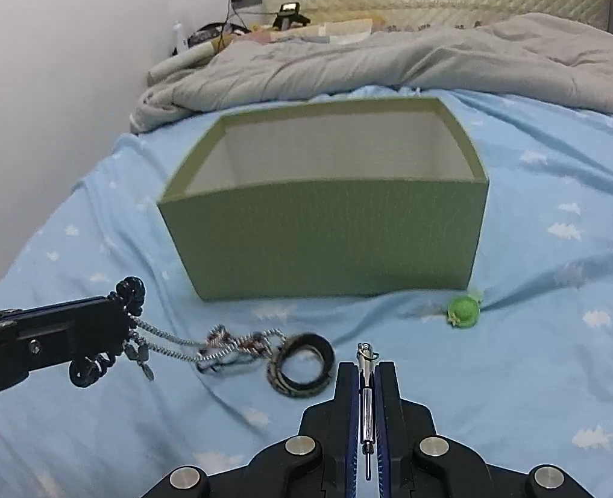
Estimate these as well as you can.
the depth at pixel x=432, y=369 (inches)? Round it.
9

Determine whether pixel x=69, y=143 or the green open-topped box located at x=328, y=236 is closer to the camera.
green open-topped box located at x=328, y=236

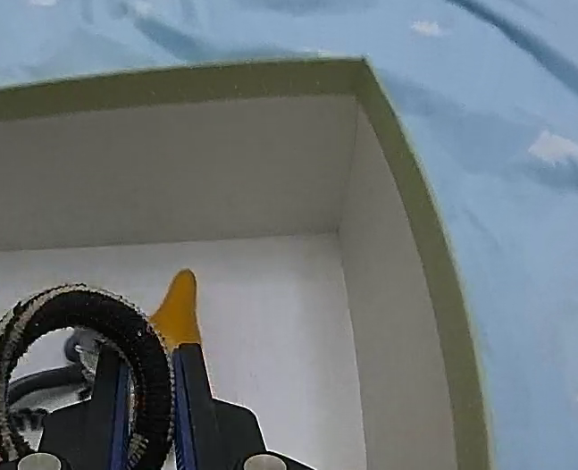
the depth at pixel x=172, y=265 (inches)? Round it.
10

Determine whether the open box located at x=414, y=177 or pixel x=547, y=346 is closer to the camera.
open box located at x=414, y=177

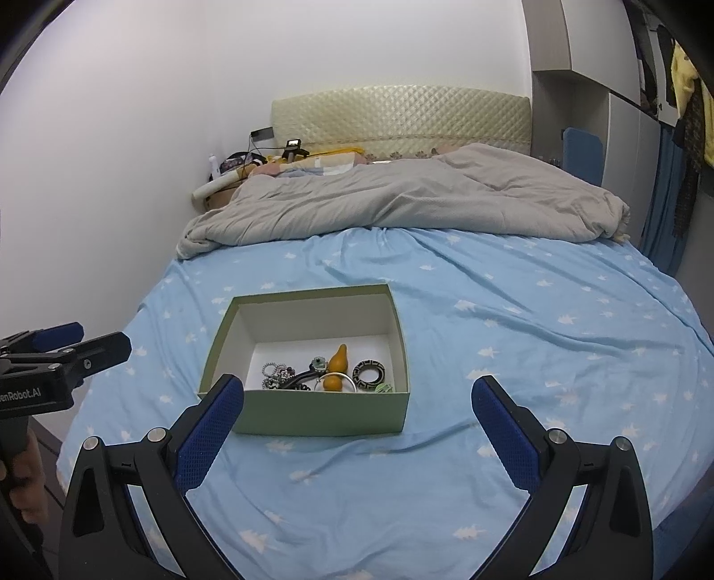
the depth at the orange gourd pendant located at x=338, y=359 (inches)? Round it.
15

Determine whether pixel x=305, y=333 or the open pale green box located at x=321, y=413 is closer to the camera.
open pale green box located at x=321, y=413

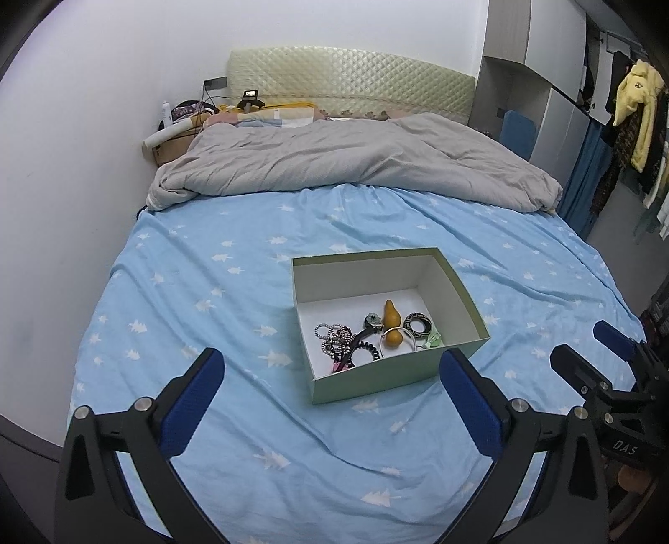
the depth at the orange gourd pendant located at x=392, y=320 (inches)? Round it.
16

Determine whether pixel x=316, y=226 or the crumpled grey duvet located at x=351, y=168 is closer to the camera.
pixel x=316, y=226

